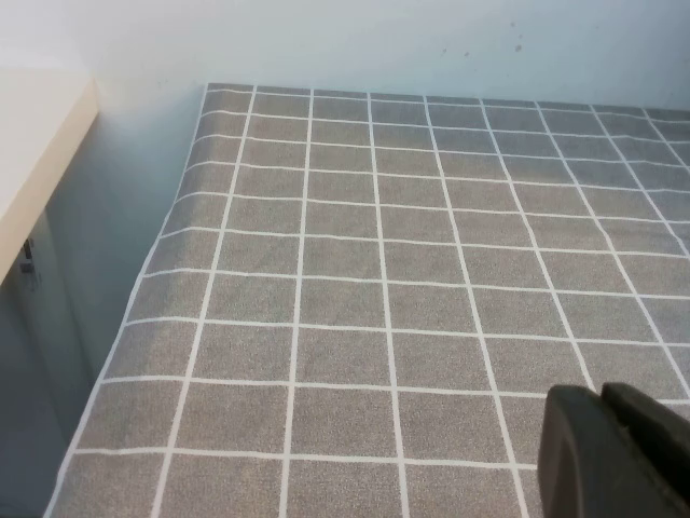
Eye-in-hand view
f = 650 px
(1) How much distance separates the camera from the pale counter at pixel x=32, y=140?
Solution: About 49.1 centimeters.
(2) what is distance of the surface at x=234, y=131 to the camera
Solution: About 54.8 centimeters.
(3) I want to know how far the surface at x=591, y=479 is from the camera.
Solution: About 8.0 centimeters.
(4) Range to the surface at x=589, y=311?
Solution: About 40.6 centimeters.
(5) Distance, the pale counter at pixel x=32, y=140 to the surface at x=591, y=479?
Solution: About 50.1 centimeters.
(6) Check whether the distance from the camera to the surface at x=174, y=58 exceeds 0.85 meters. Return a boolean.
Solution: False
